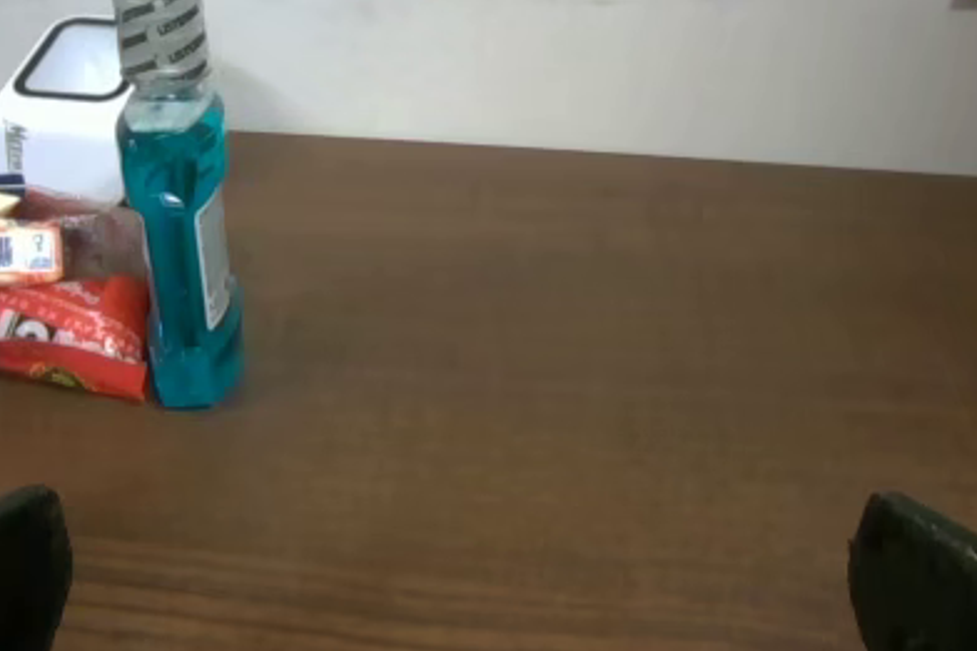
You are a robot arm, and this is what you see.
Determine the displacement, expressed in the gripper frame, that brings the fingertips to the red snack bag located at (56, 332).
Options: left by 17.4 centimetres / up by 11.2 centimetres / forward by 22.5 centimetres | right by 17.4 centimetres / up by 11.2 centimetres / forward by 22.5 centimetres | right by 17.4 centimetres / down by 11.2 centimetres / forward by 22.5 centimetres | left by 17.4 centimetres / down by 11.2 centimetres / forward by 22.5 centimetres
left by 17.4 centimetres / down by 11.2 centimetres / forward by 22.5 centimetres
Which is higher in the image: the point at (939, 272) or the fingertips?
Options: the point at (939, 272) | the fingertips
the point at (939, 272)
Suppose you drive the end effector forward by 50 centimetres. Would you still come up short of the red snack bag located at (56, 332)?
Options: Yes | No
No
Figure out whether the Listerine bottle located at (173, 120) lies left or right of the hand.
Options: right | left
left
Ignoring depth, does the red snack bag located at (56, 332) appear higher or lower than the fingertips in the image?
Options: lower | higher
higher
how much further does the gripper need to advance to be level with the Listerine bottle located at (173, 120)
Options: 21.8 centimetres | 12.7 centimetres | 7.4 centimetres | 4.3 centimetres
21.8 centimetres
